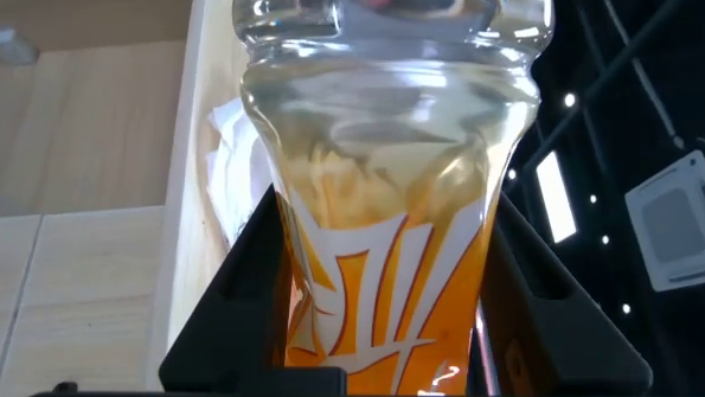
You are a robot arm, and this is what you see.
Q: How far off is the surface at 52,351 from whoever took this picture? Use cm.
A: 34.4 cm
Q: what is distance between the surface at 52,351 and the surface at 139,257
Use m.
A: 0.105 m
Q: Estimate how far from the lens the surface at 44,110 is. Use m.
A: 1.087 m
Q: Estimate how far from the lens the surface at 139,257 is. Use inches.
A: 14.6 in
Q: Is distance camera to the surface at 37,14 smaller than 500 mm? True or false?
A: False
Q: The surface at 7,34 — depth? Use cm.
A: 107.0 cm
